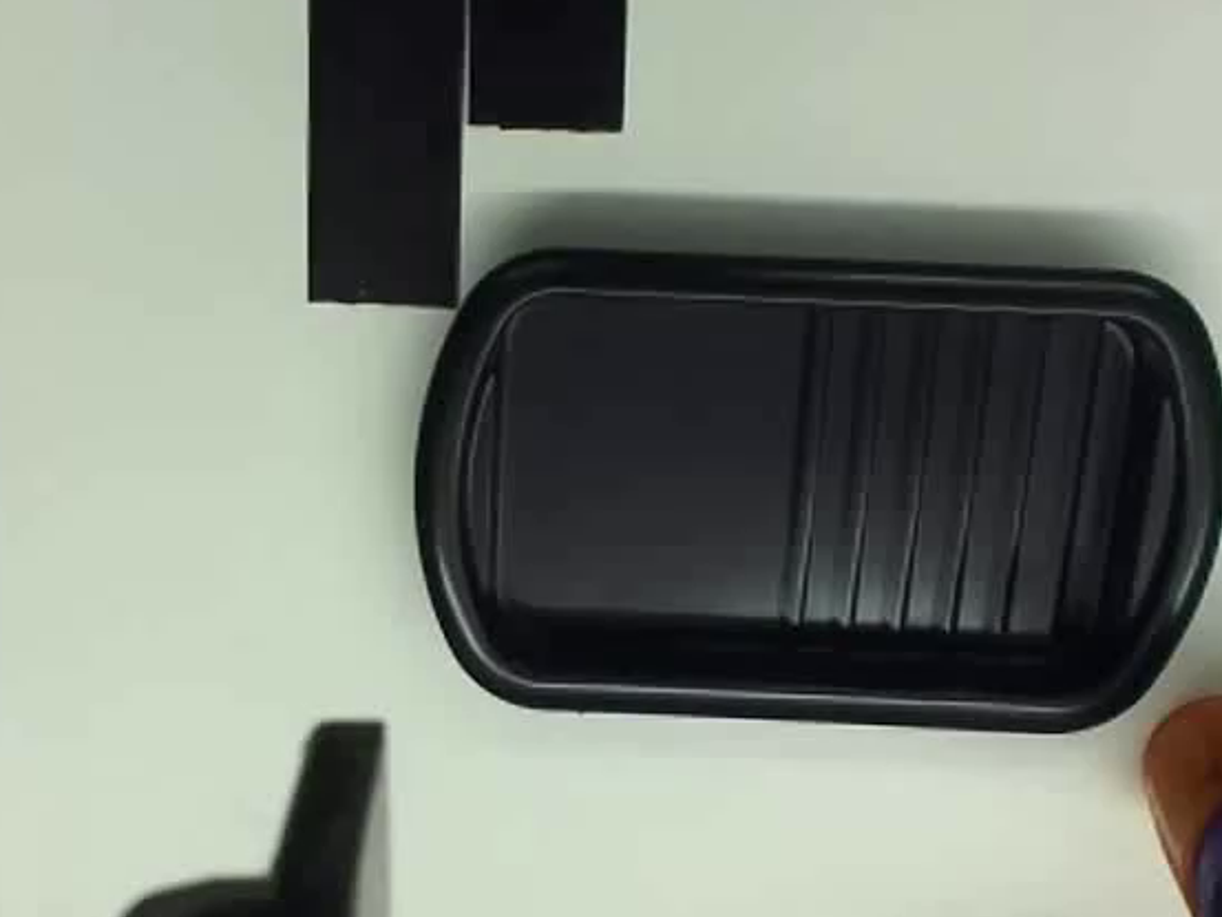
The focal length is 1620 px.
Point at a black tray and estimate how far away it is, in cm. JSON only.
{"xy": [650, 467], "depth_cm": 54.6}
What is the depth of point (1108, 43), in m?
0.501
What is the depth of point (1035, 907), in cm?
59.1
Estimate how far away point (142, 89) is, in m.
0.522
